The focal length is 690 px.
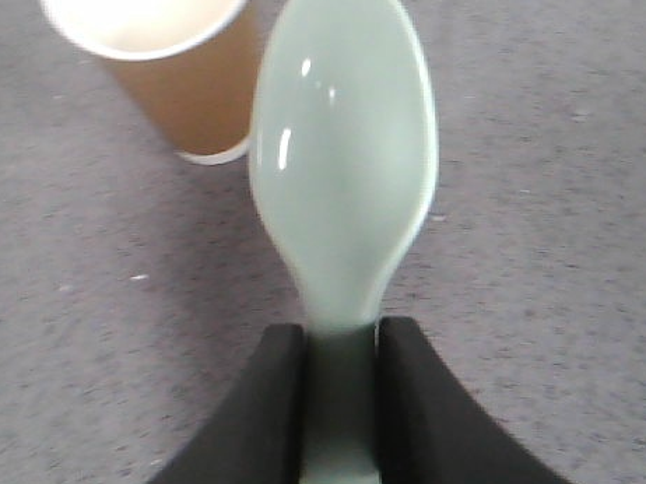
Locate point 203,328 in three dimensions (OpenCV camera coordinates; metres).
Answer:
(-0.063, 0.045, 0.368)

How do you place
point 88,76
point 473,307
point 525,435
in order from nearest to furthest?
point 525,435, point 473,307, point 88,76

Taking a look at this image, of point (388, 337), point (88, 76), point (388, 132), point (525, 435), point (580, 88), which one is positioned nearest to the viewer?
point (388, 337)

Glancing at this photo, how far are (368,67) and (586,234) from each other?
0.271m

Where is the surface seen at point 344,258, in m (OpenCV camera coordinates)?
(0.004, 0.003, 0.124)

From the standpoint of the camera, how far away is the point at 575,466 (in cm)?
32.9

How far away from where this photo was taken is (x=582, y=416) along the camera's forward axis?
0.336 m

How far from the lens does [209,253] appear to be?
38.3 centimetres

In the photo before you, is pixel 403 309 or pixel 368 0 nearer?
pixel 368 0

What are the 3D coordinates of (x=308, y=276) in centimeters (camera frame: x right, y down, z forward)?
(-0.3, 0.6, 12.3)

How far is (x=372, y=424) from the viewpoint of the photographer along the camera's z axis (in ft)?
0.377

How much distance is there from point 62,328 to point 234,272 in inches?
3.74

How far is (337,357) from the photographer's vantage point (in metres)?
0.118

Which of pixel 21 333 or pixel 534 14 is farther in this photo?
pixel 534 14

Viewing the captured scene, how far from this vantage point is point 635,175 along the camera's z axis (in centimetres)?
37.5

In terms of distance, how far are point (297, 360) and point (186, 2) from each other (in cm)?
27.7

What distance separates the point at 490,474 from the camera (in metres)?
0.074

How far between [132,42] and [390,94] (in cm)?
25.5

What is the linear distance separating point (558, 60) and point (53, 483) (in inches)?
14.04

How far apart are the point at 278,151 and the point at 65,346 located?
0.926 ft

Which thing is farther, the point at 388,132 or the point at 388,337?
the point at 388,132

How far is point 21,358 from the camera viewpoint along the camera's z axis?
1.219 ft

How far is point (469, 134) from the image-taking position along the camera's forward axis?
1.291 feet
